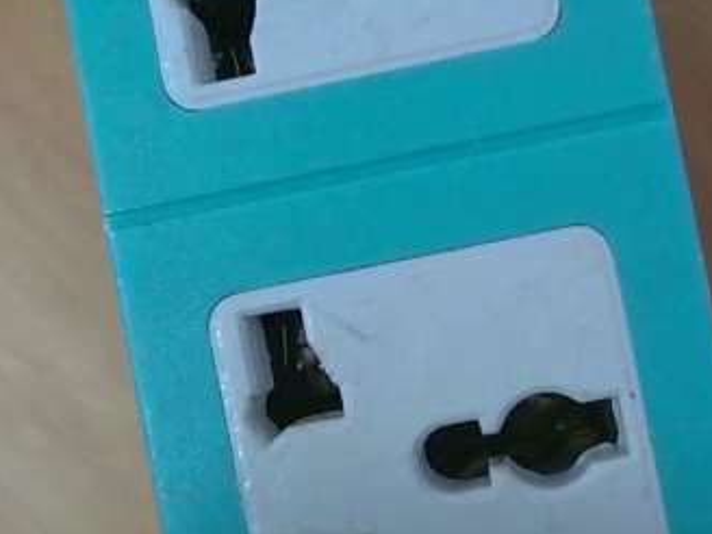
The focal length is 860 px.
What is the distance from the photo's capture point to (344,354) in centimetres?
7.1

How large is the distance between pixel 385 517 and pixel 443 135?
3.1cm

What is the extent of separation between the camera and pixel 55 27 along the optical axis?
11.0 centimetres

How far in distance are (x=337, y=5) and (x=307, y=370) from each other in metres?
0.03

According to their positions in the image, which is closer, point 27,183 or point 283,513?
point 283,513

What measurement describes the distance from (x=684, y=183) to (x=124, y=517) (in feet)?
0.25

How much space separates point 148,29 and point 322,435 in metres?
0.04

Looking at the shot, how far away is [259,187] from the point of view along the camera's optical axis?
7.2cm

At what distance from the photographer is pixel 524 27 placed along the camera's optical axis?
2.76 inches

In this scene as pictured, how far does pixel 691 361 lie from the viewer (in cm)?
6.7

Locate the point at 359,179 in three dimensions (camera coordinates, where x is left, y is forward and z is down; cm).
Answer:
(0.0, 7.1, -0.7)

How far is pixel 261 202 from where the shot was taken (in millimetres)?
72

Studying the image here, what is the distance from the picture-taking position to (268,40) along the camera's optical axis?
0.07 metres

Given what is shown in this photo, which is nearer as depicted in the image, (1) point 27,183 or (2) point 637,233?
(2) point 637,233

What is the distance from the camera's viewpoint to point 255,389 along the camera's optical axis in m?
0.07

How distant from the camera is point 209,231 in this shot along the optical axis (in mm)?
73

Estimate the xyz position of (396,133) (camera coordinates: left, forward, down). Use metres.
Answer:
(-0.003, 0.071, -0.011)

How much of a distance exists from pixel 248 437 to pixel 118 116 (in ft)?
0.10

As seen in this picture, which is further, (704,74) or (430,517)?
(704,74)

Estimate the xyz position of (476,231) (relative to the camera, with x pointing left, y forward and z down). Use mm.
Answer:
(-10, 70, -3)
